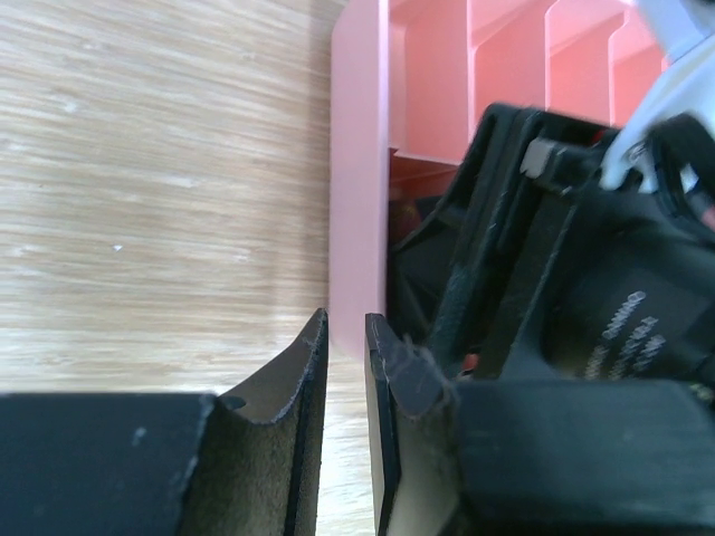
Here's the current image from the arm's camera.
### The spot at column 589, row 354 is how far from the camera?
Around 4.6 inches.

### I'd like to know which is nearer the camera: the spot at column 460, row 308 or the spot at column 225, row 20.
The spot at column 460, row 308.

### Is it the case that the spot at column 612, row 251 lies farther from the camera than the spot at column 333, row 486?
No.

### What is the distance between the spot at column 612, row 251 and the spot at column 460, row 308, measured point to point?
Around 1.9 inches.

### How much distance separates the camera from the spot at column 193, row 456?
Around 1.3 inches.

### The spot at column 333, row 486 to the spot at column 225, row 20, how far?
Around 11.0 inches.

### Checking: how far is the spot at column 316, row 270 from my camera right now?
Around 10.4 inches.

